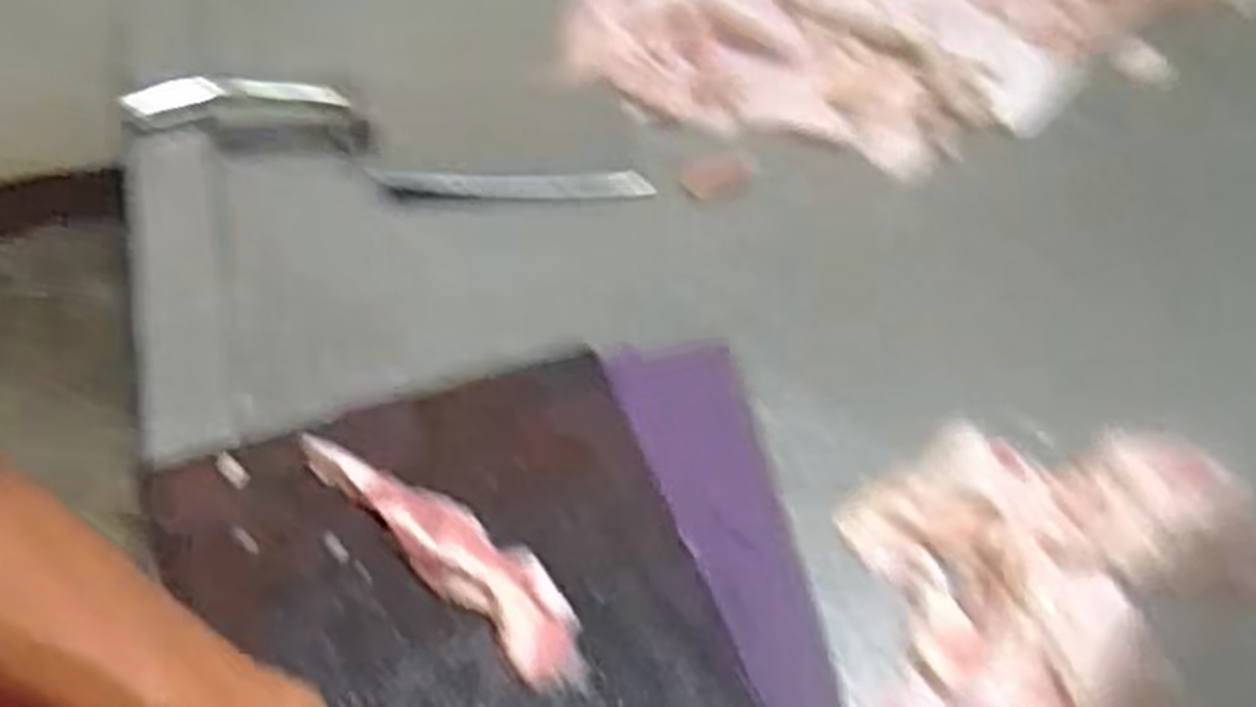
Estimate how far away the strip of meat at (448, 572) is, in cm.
57.5
